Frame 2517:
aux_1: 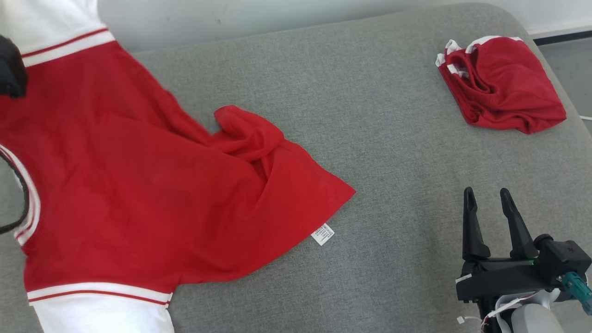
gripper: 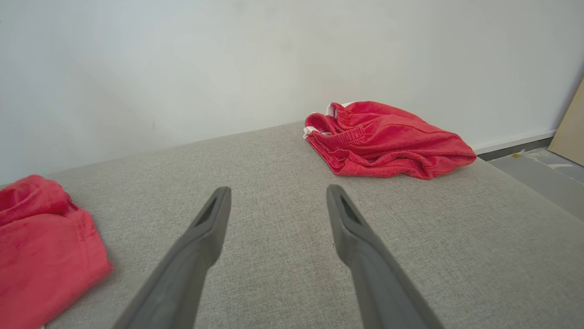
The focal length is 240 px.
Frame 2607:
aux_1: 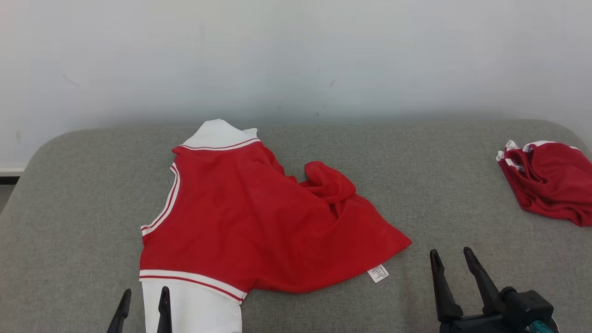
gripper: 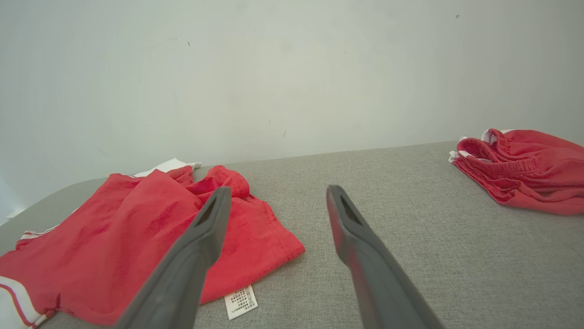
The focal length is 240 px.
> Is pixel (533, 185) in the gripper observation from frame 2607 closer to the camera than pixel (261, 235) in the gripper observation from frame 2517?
no
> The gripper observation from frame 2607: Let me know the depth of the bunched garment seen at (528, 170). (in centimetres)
25.0 centimetres
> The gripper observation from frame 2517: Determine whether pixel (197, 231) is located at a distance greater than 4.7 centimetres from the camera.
yes
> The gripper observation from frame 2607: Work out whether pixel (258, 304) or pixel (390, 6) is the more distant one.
pixel (390, 6)
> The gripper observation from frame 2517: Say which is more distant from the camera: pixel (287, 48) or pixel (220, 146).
pixel (287, 48)
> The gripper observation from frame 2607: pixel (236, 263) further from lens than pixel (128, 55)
no
